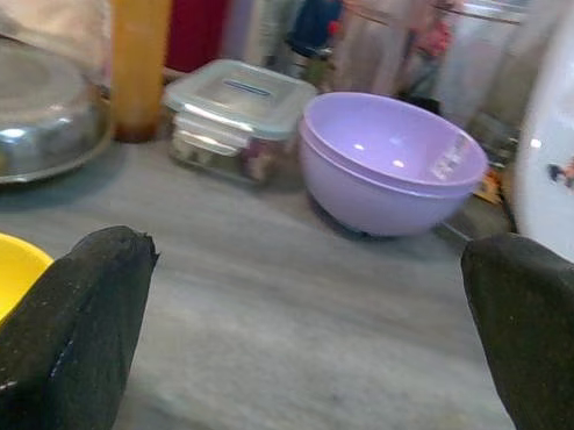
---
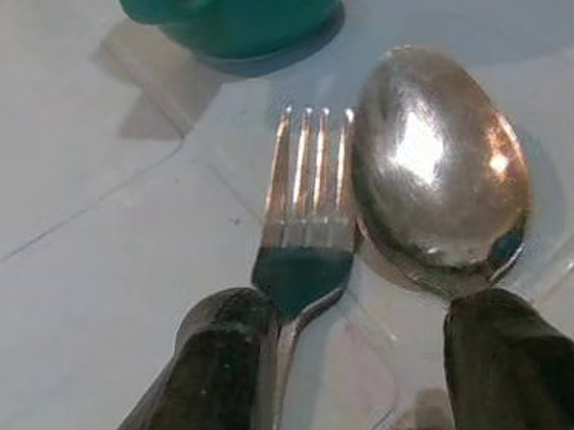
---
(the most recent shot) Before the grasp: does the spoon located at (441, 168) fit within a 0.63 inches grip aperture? nope
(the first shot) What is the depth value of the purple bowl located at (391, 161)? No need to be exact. It's about 16 inches away.
